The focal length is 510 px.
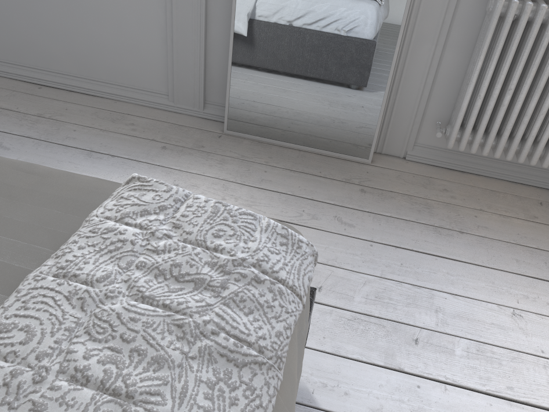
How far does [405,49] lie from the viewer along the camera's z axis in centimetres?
203

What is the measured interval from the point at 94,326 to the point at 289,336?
27 cm

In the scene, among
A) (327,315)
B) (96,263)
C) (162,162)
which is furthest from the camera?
(162,162)

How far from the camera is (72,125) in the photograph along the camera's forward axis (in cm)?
224

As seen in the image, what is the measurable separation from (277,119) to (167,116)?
54 centimetres

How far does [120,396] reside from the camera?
1.93 feet

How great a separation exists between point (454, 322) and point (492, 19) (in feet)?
3.48

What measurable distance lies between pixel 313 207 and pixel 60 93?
139 cm

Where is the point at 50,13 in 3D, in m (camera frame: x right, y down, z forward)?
(-1.01, -0.87, 2.33)

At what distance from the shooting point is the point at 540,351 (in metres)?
1.48

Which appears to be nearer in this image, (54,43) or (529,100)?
(529,100)

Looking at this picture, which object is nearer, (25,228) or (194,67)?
(25,228)

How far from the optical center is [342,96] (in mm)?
2111

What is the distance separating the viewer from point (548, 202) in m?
2.12

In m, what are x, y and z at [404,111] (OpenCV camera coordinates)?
(0.55, -0.40, 2.18)

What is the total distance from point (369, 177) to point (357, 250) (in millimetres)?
479

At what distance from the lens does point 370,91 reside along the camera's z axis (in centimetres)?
208

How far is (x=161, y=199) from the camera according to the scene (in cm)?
90

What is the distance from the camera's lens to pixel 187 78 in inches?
91.8

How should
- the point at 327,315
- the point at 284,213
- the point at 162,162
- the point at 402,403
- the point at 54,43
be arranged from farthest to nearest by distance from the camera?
the point at 54,43
the point at 162,162
the point at 284,213
the point at 327,315
the point at 402,403

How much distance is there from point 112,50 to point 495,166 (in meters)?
1.79

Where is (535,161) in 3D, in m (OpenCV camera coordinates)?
(1.05, -0.18, 2.06)

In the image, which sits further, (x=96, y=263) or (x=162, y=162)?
(x=162, y=162)
